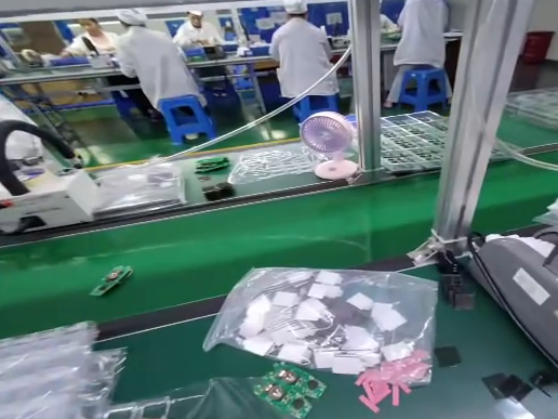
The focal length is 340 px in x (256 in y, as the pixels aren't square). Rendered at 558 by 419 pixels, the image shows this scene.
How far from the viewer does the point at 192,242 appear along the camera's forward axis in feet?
3.28

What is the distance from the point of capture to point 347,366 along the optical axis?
1.250 ft

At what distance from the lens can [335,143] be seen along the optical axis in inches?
29.74

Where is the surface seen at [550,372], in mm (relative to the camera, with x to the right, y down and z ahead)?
(307, 249, 321)

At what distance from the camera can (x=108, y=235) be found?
3.167 ft

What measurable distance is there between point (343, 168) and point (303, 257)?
1.335ft

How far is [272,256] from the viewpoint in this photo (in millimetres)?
1063

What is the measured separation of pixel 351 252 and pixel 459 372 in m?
0.66

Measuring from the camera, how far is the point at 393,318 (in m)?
0.43

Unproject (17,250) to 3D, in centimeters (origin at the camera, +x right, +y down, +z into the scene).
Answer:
(-51.0, 11.4, 81.8)

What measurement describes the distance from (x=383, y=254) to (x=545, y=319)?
67.7 centimetres

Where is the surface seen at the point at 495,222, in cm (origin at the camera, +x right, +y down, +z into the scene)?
(56.7, 4.2, 80.4)

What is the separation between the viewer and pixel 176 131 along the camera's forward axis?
141.49 inches

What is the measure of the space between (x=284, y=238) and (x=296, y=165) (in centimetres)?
27.5

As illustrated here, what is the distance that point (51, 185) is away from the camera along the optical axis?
31.82 inches

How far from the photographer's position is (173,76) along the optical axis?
3.37m
